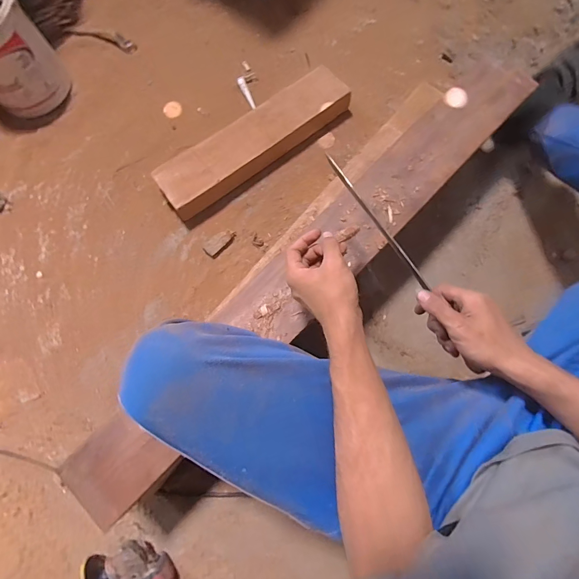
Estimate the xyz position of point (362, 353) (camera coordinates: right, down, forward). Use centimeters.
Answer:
(7.6, 6.6, 36.6)

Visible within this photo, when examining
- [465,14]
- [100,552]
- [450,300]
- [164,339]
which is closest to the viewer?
[164,339]

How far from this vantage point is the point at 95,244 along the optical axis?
0.779 meters

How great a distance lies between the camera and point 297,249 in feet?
1.452

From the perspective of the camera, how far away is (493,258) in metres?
0.770

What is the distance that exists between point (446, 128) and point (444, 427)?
50.6 centimetres

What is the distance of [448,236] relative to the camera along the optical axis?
0.785m

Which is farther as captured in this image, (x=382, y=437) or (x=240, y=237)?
(x=240, y=237)

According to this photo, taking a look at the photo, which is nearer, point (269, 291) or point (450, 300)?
point (450, 300)

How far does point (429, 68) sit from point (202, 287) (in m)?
0.782

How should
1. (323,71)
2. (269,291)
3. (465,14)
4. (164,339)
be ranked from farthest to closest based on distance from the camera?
1. (465,14)
2. (323,71)
3. (269,291)
4. (164,339)

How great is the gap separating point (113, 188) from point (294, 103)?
1.509ft

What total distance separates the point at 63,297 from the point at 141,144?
39.6cm

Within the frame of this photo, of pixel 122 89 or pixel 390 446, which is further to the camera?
pixel 122 89

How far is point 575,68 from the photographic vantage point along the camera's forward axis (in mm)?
778

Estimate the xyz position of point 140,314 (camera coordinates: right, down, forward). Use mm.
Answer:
(-313, 52, 741)

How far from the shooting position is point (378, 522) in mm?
297

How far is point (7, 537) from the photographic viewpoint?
2.216 ft

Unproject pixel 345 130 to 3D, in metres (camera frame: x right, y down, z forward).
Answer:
(0.134, -0.379, 0.842)

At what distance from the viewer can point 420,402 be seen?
0.420 m

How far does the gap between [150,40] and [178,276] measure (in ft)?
2.168

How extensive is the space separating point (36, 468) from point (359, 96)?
1079 mm

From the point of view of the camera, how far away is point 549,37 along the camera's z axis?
0.935m
